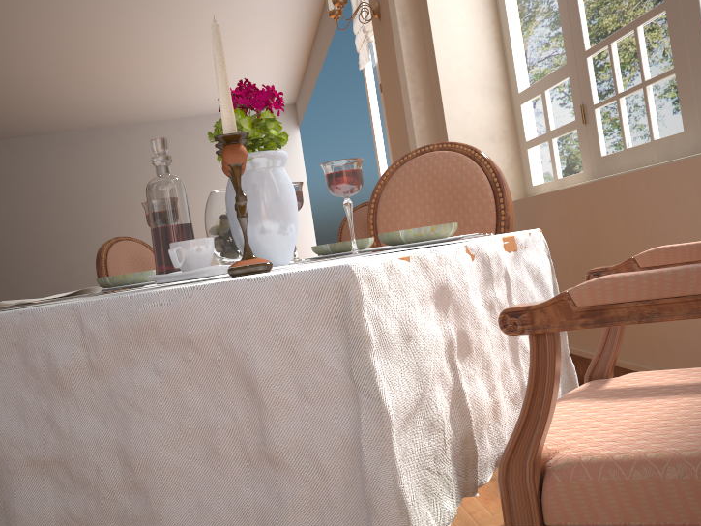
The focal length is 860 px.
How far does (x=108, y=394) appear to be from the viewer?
1.00 metres

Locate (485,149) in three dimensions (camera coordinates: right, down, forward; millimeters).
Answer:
(670, -562, 4203)

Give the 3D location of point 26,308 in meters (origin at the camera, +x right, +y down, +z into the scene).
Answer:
(-0.41, 0.06, 1.10)

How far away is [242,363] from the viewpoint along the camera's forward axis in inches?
35.7

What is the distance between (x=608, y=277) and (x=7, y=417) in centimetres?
73

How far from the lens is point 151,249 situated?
179 inches

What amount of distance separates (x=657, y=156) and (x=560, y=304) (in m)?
2.13

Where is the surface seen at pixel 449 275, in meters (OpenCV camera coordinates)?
(0.12, 0.01, 1.06)

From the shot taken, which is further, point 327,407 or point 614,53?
point 614,53

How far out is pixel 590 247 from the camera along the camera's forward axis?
3143mm

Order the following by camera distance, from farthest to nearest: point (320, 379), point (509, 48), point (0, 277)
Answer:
point (0, 277) → point (509, 48) → point (320, 379)

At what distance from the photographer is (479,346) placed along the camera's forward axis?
44.4 inches

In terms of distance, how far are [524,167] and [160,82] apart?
11.7 m

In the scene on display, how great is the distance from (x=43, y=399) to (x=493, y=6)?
3638mm

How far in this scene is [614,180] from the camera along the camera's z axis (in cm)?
285

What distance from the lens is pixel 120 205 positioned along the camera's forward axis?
18249 millimetres

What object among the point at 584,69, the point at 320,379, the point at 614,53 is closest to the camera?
the point at 320,379

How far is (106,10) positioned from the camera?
1044cm

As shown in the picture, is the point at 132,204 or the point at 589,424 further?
the point at 132,204

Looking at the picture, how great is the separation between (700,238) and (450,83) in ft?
6.75

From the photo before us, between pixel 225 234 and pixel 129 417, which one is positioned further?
pixel 225 234

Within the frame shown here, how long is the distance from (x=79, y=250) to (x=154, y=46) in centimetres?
700

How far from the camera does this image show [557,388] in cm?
94
